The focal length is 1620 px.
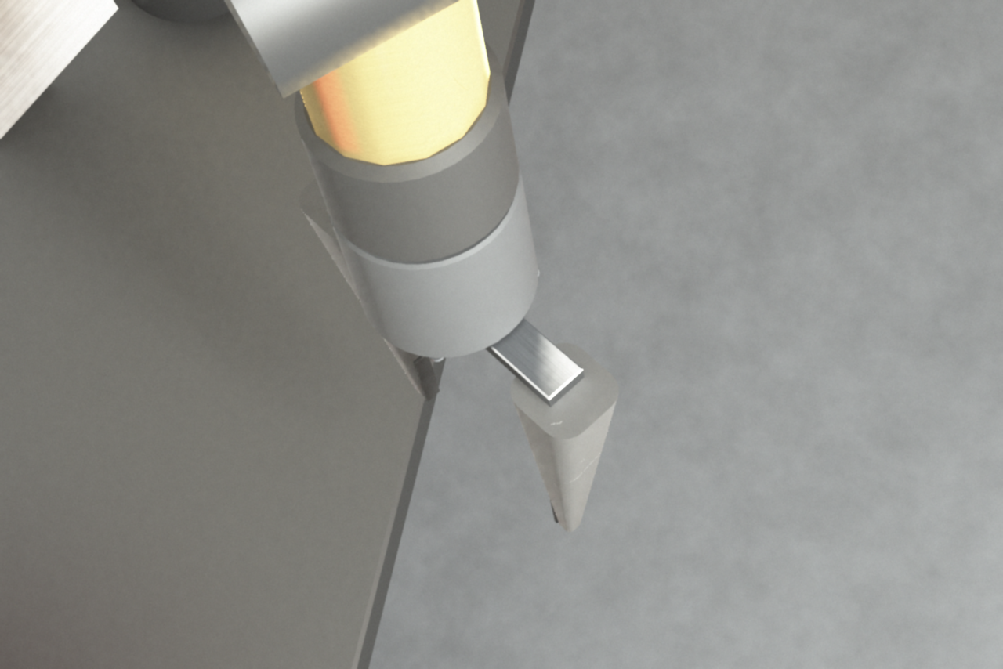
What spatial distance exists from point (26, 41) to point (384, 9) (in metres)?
0.50

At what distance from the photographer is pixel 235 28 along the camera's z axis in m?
0.84

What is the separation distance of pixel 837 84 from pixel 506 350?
105.9cm

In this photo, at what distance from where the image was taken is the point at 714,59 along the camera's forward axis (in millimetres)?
1509

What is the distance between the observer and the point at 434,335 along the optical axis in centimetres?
49.2

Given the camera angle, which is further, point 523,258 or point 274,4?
point 523,258

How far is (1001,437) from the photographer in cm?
137.6

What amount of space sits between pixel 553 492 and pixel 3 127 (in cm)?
41.3

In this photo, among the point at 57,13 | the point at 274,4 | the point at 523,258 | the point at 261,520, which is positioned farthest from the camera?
the point at 57,13

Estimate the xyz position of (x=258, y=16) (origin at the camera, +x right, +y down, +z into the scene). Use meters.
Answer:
(-0.052, -0.068, 0.346)

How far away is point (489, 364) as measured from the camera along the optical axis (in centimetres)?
144.1

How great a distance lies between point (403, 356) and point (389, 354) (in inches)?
6.46

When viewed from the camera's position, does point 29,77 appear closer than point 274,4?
No

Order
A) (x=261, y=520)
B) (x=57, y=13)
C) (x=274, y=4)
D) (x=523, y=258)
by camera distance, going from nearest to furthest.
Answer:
1. (x=274, y=4)
2. (x=523, y=258)
3. (x=261, y=520)
4. (x=57, y=13)

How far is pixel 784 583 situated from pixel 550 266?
0.35m

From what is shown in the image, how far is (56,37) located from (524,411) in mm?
435

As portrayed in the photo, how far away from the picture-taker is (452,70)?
0.40 meters

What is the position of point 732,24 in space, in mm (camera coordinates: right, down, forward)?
(217, -291, 1519)

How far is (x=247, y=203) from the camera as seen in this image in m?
0.81

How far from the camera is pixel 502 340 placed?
50.6cm

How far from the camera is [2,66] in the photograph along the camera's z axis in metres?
0.80

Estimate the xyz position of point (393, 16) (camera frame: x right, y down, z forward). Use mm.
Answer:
(-24, -71, 362)
